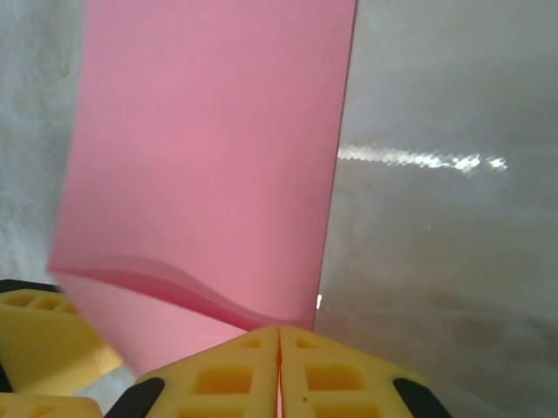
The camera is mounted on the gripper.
closer one (pixel (162, 192), pixel (426, 132)) = pixel (426, 132)
pixel (532, 327) z-depth (cm) = 6.6
pixel (458, 70) camera depth (cm) = 6.7
direct distance pixel (128, 232)–pixel (83, 104) (cm) = 6.3
lens-to-pixel (99, 50) distance (cm) = 14.0
pixel (83, 104) camera distance (cm) = 15.5
pixel (128, 232) distance from lens (cm) = 15.0
